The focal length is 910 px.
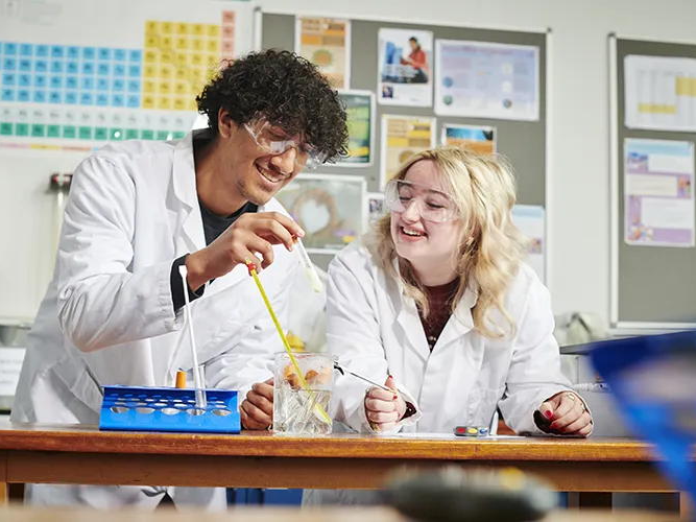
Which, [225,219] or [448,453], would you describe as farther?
[225,219]

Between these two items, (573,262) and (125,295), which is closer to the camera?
(125,295)

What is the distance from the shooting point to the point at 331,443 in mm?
1352

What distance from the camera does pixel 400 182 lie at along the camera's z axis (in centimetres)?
214

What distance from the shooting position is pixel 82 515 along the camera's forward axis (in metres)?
0.60

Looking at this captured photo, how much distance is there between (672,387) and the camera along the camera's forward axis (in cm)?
46

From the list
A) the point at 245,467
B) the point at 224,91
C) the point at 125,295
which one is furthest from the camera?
the point at 224,91

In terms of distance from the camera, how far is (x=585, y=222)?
368 centimetres

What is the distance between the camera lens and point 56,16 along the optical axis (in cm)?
338

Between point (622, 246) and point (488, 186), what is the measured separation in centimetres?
165

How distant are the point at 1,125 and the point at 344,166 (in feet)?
4.23

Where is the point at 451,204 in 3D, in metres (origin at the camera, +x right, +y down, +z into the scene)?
(0.24, -0.13, 2.12)

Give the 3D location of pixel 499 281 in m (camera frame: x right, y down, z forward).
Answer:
(0.35, 0.05, 2.10)

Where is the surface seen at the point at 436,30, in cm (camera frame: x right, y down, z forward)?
(35, -92, 363)

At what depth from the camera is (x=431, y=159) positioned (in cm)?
219

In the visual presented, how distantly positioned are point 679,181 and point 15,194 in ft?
8.59

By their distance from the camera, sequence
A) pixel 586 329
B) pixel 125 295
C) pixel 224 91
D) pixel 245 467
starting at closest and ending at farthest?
pixel 245 467, pixel 125 295, pixel 224 91, pixel 586 329

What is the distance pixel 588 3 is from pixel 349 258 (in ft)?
7.01

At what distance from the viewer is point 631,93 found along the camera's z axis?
376cm

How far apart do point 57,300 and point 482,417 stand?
916 mm

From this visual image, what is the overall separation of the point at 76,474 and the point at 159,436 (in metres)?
0.13

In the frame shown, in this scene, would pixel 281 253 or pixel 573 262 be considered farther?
pixel 573 262

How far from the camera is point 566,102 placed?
3.72m
